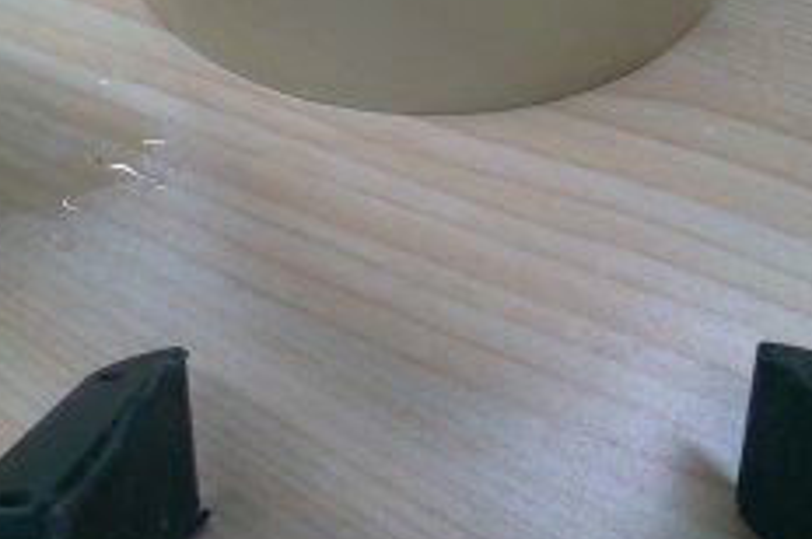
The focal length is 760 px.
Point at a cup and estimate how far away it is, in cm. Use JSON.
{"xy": [393, 12], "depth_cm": 12.1}
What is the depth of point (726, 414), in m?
0.11
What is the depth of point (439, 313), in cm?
11.9
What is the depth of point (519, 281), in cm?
12.2
